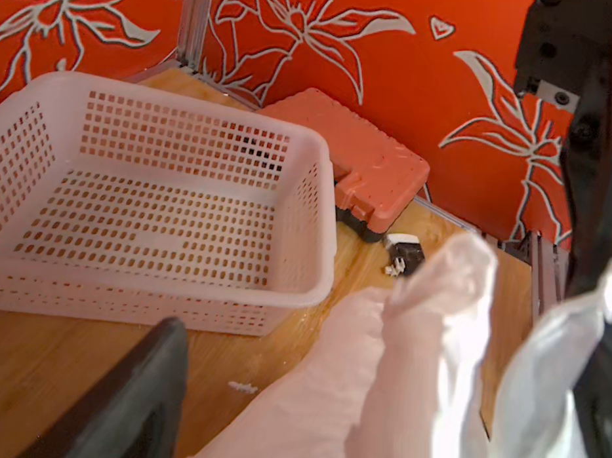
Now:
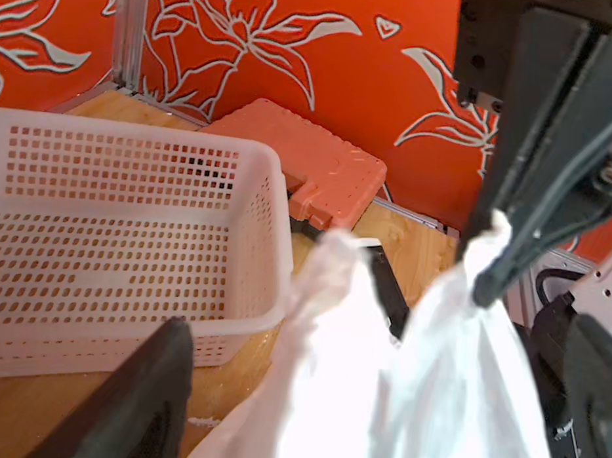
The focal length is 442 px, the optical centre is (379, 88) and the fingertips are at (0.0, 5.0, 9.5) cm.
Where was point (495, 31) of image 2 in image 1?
[573, 16]
